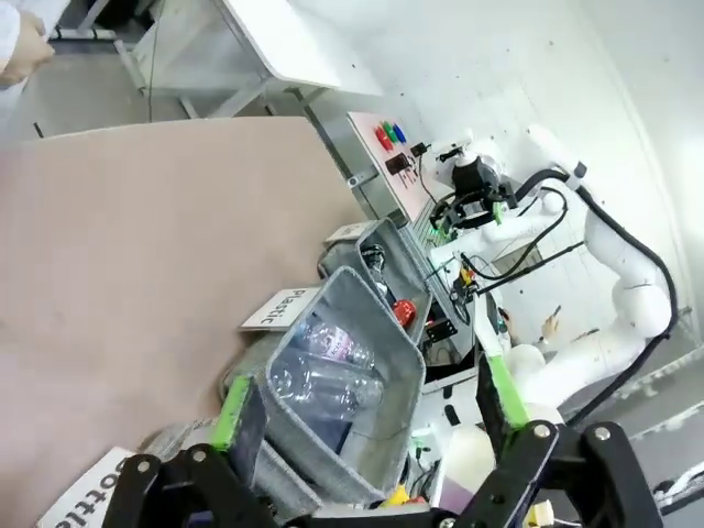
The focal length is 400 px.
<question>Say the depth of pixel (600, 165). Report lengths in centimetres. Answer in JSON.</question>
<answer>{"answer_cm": 289.3}</answer>
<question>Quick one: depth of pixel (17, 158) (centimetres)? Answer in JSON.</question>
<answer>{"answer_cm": 28.8}</answer>
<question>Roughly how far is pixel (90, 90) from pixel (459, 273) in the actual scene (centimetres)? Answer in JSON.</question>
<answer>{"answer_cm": 203.2}</answer>
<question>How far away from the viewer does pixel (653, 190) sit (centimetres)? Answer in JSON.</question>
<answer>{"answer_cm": 277.6}</answer>
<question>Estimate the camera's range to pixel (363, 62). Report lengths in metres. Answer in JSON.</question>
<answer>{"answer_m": 2.944}</answer>
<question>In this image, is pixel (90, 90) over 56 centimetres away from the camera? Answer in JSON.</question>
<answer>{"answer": true}</answer>
